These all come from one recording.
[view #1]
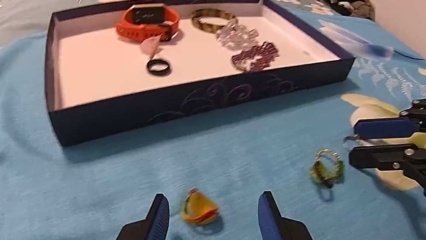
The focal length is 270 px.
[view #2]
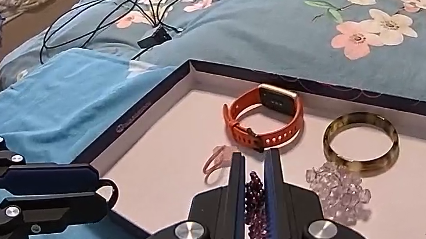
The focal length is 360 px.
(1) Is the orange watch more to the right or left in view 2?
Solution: right
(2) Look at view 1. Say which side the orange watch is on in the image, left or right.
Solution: left
